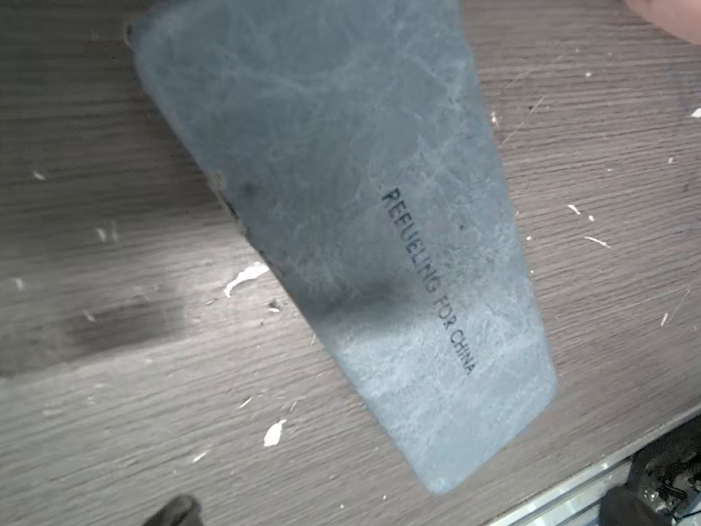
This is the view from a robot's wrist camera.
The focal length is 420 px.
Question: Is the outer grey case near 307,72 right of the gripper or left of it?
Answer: left

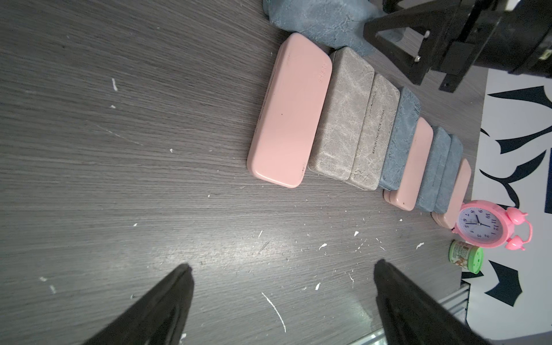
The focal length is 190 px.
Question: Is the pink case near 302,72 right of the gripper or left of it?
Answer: right

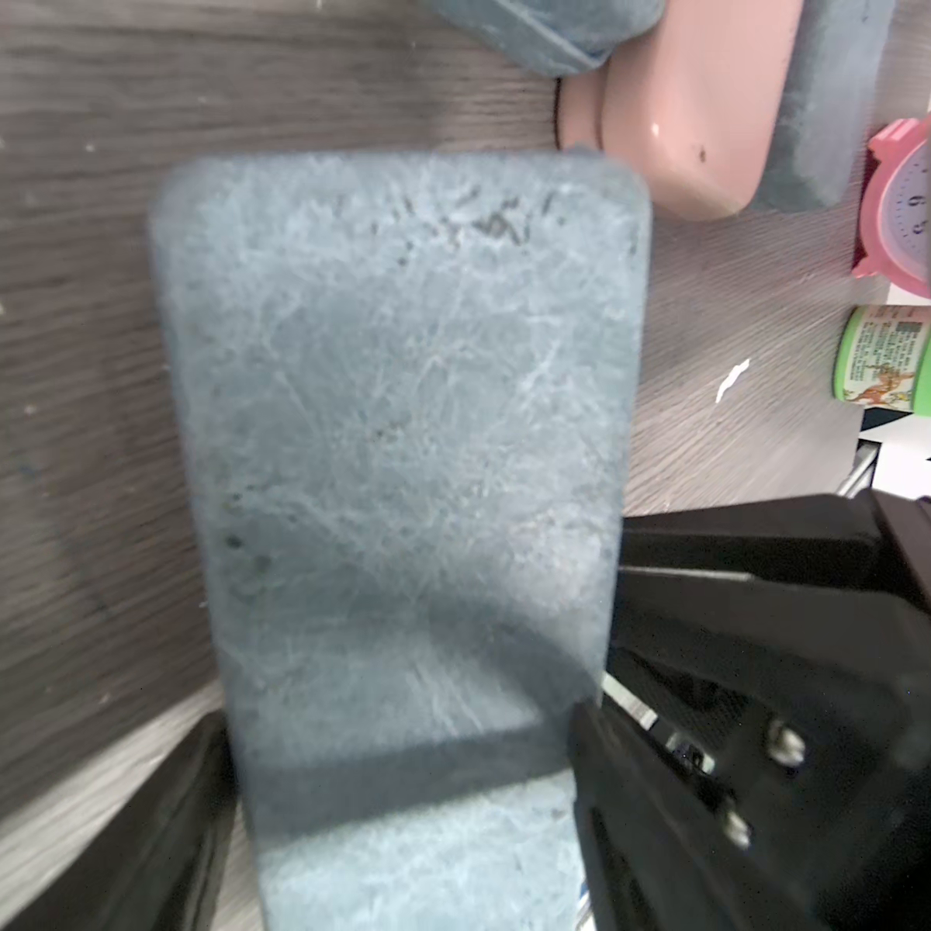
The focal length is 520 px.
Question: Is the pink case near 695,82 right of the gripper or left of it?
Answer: right

